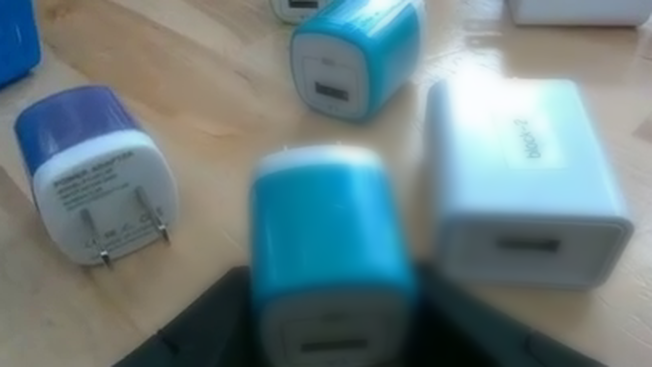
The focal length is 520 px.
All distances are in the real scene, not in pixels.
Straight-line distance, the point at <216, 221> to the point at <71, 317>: 4 cm.
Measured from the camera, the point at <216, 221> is 13 cm away.
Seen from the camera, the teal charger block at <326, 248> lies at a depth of 9 cm.
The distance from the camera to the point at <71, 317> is 11 cm.
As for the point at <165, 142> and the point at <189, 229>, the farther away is the point at <165, 142>.
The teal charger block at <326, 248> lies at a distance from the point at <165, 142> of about 9 cm.
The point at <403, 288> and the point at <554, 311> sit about 4 cm from each other.
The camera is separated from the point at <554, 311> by 11 cm.
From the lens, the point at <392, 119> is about 16 cm away.
